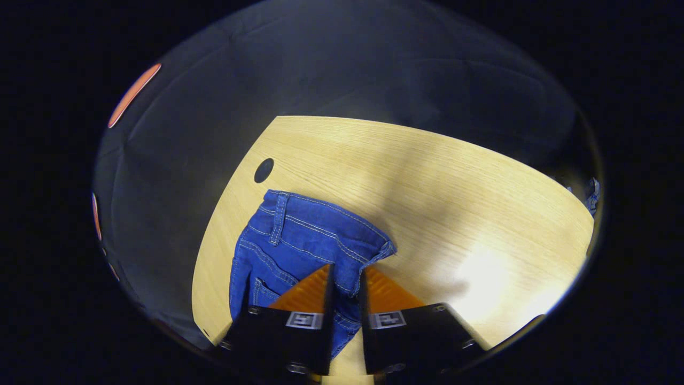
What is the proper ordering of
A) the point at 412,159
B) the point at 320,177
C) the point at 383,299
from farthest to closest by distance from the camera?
the point at 320,177 > the point at 412,159 > the point at 383,299

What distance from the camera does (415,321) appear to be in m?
0.061

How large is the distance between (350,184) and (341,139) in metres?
0.087

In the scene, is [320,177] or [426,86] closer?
[320,177]

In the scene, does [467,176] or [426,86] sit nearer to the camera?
[467,176]

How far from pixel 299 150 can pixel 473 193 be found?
0.856 feet

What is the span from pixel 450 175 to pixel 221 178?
47.7 centimetres

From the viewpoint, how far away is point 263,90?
30.8cm

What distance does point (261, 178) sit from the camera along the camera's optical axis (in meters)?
0.311

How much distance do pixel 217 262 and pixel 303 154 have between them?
12.45 inches

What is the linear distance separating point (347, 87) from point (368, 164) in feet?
1.302

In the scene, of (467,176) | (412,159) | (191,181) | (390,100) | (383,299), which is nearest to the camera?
(383,299)

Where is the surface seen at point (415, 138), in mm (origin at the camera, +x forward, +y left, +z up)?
(171, -88, 90)

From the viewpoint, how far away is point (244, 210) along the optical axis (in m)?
0.303

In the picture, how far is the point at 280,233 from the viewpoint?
18.5cm

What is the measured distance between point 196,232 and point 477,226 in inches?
23.31

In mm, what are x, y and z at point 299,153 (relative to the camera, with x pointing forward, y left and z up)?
(275, 63, 106)

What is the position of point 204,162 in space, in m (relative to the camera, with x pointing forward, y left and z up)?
(0.315, 0.317, 0.125)

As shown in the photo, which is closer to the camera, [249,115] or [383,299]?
[383,299]

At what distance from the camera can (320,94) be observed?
42.3 centimetres

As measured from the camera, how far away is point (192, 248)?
38.3cm

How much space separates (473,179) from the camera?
4.89 inches

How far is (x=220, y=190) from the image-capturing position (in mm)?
395
